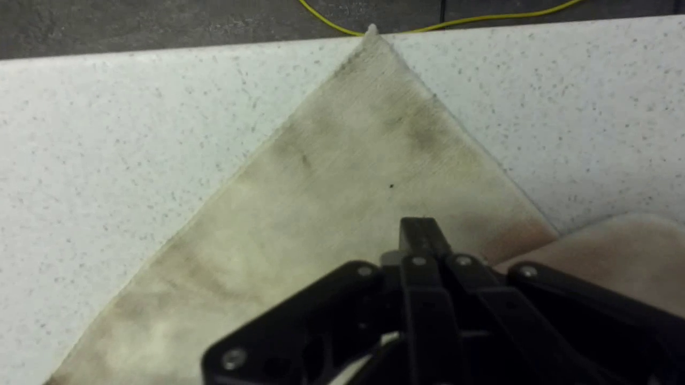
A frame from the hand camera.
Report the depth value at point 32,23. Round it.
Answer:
1.10 metres
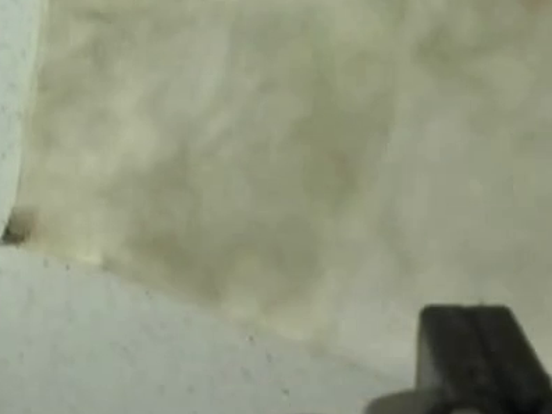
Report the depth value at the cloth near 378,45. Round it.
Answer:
0.33 metres
